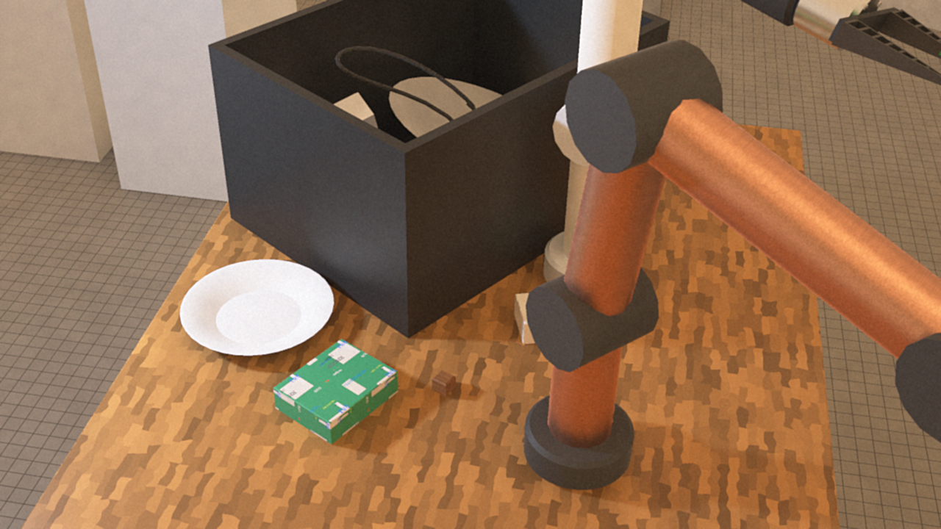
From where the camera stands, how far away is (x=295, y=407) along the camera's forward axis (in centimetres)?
105.1

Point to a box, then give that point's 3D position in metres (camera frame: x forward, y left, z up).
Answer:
(336,390), at (1.059, 0.124, -0.117)

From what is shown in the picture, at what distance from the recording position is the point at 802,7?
38.69 inches

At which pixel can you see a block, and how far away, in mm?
(443, 383), 1087 mm

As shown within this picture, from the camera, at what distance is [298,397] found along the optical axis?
3.450 ft

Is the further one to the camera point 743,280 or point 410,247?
point 743,280

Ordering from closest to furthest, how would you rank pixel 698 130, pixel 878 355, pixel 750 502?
pixel 698 130 → pixel 750 502 → pixel 878 355

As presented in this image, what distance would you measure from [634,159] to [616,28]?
1.035 feet

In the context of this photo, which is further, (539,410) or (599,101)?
(539,410)

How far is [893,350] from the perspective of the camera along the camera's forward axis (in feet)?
2.41

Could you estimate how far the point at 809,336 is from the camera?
1177 mm

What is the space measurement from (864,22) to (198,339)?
68.1 centimetres

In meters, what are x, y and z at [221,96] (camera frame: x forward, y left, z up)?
(1.220, 0.265, 0.179)

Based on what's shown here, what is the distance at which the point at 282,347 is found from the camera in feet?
3.67

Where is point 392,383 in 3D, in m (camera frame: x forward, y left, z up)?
(1.085, 0.074, -0.113)

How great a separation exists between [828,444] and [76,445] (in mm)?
687

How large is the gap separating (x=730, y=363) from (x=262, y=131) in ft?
1.75

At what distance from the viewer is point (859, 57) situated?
3248mm

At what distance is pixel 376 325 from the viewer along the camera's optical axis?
46.38 inches
